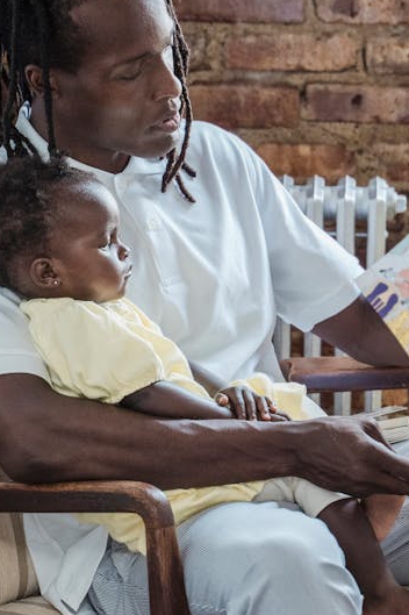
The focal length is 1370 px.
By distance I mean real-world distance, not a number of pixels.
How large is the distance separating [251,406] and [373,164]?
1182mm

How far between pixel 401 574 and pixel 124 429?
1.30 ft

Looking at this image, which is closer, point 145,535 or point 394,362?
point 145,535

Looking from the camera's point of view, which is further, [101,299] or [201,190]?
[201,190]

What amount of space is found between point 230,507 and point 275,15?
4.57ft

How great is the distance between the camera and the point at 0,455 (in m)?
1.50

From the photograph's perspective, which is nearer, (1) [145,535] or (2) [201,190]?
(1) [145,535]

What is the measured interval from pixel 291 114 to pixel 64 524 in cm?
130

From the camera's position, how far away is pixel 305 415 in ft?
5.65

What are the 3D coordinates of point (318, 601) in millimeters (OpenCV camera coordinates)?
(114, 292, 1354)

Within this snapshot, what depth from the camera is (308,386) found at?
6.35ft

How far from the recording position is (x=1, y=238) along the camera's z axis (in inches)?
60.9

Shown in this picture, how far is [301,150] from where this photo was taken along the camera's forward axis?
2.71m

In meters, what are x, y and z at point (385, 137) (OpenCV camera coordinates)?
(0.36, -0.34, 2.71)

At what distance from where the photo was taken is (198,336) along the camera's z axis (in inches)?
69.7

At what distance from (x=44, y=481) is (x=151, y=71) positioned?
0.54 meters

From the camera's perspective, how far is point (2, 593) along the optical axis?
167 cm

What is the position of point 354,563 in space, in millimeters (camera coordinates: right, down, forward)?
(169, 287, 1530)

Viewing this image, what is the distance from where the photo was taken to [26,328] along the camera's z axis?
154cm

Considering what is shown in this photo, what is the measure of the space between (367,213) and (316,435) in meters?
1.10

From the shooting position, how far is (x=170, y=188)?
1843 millimetres
